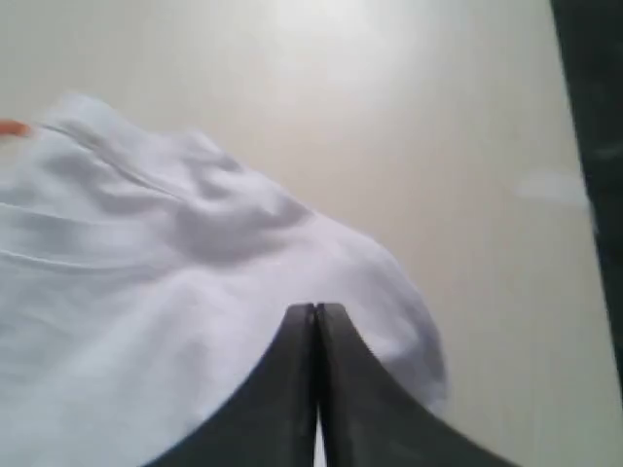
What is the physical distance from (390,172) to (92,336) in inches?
6.63

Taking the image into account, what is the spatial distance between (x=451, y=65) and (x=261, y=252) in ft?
0.571

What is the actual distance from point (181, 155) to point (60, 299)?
8.9cm

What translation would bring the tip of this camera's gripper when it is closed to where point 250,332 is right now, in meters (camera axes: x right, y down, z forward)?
(-0.029, 0.024, 0.101)

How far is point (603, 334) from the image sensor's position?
0.245 meters

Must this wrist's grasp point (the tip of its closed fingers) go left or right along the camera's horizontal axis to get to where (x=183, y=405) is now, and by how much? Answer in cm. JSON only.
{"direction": "left", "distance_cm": 5.5}

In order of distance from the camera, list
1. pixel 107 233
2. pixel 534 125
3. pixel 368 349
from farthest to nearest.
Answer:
pixel 534 125 → pixel 107 233 → pixel 368 349

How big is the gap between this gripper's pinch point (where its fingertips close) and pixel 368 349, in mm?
30

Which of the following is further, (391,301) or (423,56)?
(423,56)

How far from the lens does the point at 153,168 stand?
0.806 feet

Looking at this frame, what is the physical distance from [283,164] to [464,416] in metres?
0.150

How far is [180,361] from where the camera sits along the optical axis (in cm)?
21.0

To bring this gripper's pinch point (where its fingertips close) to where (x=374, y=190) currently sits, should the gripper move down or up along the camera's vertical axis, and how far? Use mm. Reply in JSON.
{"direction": "up", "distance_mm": 44}

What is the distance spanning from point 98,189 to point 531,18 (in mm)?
303

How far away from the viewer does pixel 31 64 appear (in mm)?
260

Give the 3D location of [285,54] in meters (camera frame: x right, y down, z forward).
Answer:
(-0.015, -0.094, 0.289)

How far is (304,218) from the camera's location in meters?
0.249

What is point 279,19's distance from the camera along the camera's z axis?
0.300m

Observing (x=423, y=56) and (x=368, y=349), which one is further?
(x=423, y=56)

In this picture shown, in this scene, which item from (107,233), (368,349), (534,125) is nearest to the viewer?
(368,349)

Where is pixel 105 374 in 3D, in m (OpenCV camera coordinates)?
(-0.085, 0.068, 0.201)

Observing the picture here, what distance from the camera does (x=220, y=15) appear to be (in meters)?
0.294

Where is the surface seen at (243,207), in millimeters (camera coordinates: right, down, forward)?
(-33, -2, 242)

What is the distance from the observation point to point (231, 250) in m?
0.236

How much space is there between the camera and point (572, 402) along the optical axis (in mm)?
228

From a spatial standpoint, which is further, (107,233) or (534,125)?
(534,125)
